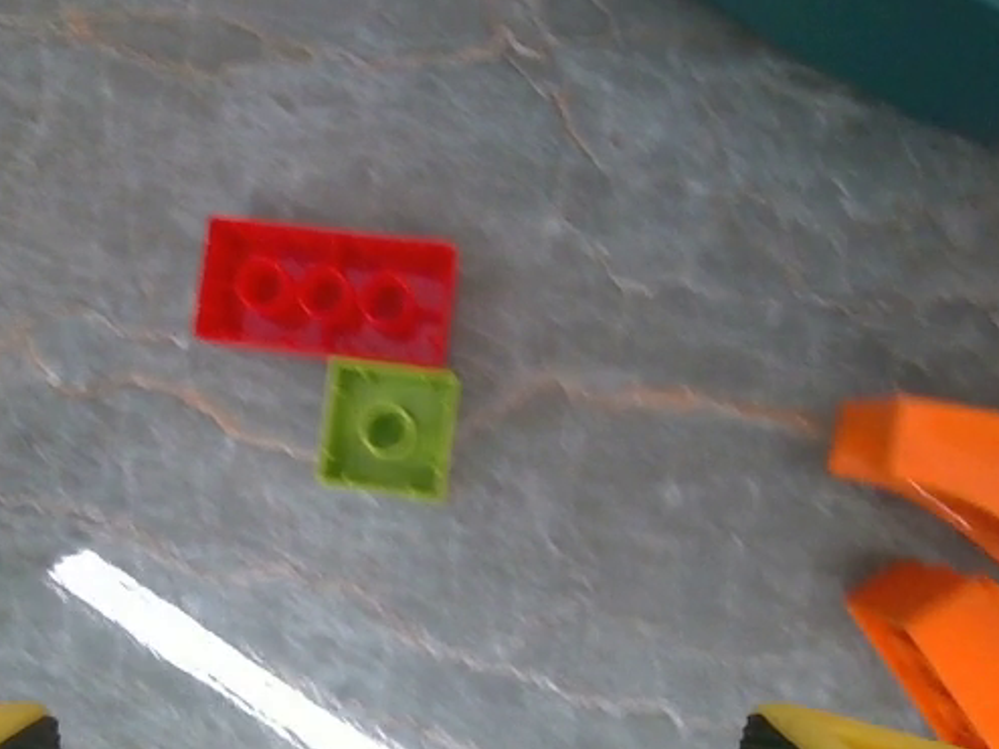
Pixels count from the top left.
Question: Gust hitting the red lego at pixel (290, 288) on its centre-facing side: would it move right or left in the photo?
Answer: Left

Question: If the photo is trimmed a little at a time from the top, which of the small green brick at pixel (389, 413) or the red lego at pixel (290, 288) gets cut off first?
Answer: The red lego

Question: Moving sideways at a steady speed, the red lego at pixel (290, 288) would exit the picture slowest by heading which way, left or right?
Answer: Right

